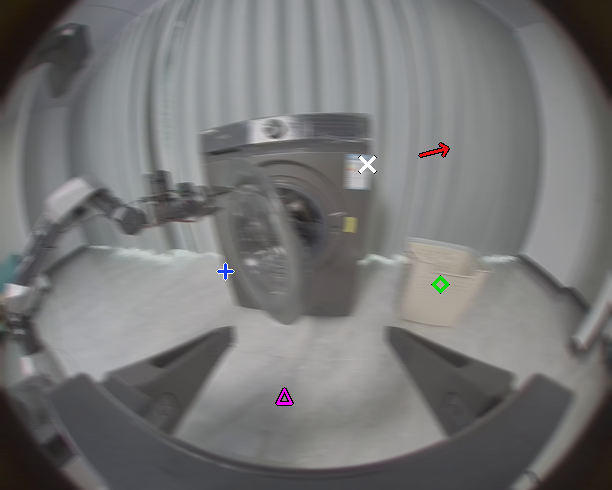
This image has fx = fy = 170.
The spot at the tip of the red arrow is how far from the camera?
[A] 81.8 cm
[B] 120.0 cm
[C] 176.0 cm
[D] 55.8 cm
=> [A]
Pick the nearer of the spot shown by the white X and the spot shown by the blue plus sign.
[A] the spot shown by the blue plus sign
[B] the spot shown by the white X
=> [B]
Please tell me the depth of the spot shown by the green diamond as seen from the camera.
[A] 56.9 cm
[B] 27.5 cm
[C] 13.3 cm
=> [A]
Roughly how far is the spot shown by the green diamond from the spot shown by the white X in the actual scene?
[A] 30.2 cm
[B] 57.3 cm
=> [B]
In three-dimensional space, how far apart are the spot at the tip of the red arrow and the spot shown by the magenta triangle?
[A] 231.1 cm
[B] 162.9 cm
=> [B]
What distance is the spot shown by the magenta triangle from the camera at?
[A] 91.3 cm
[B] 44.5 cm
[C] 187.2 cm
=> [B]
